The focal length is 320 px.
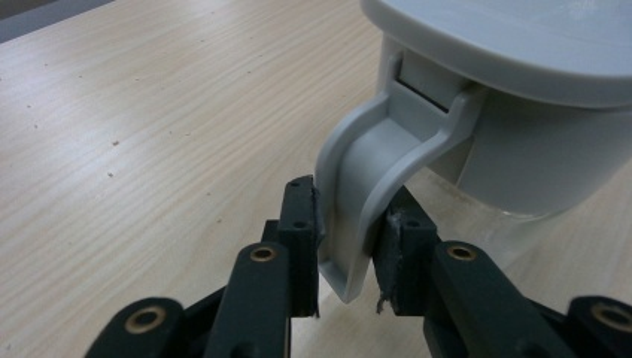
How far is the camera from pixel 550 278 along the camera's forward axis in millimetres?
142

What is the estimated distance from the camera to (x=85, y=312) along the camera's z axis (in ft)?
0.463

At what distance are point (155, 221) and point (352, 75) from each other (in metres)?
0.169

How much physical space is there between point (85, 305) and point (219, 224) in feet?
0.220

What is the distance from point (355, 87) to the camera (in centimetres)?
23.6

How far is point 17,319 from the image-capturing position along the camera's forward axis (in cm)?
13.9

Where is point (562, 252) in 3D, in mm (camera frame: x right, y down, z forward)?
(116, 35, 149)

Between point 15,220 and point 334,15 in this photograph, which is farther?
point 334,15

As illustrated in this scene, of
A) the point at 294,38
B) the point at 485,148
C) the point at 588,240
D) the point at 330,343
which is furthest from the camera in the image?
the point at 294,38

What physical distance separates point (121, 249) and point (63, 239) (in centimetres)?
3.3

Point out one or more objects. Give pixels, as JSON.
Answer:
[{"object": "grey latch", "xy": [373, 194]}]

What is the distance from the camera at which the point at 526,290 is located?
140 mm

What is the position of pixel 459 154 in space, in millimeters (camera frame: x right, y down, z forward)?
(36, -6, 80)

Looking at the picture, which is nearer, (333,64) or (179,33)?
(333,64)

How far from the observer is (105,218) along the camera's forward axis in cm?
17.2

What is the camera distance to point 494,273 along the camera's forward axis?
64 millimetres

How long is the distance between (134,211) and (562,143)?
18.7 centimetres

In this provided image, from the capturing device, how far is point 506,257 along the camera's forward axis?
15.0 cm
